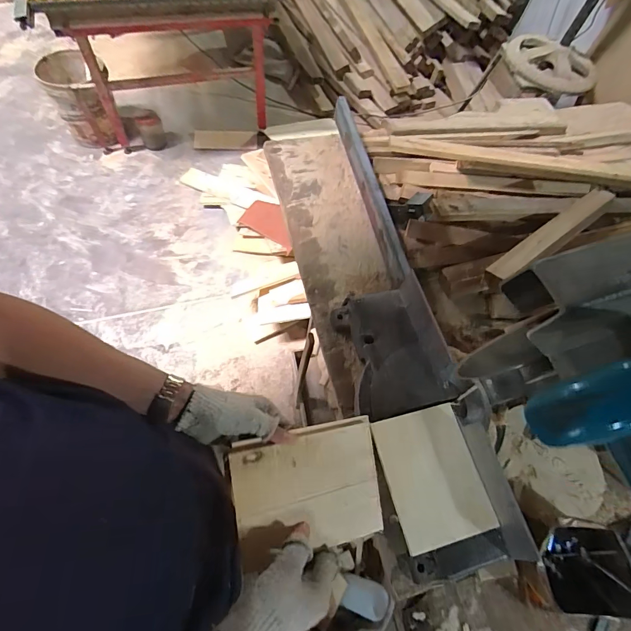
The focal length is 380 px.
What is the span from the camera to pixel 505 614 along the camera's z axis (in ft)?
1.742

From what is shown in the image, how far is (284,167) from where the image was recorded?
888mm

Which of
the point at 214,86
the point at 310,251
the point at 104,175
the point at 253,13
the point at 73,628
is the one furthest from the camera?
the point at 214,86

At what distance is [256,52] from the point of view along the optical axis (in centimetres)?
169.6

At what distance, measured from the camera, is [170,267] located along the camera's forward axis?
1.568 m

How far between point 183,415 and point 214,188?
1504 mm

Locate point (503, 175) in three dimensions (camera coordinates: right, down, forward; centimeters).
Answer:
(41.3, -30.8, 83.4)

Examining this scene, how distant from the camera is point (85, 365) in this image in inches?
16.51

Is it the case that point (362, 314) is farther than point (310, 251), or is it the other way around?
point (310, 251)

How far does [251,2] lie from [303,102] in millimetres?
744

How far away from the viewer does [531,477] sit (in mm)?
610

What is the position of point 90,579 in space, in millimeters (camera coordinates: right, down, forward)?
(-160, 188, 271)

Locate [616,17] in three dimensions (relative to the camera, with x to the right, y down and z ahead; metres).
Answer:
(1.049, -1.039, 1.325)

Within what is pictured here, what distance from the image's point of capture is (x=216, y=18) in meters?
1.337

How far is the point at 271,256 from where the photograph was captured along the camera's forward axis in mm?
1584

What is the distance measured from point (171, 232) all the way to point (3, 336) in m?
1.374

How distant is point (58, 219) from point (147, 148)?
52.4 cm

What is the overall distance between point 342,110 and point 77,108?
53.74 inches

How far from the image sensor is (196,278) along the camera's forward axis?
155.9 cm

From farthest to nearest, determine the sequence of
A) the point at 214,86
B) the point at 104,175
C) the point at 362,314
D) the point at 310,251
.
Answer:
the point at 214,86, the point at 104,175, the point at 310,251, the point at 362,314

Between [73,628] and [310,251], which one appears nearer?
[73,628]

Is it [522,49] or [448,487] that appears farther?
[522,49]

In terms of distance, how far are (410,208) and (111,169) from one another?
1.570 meters
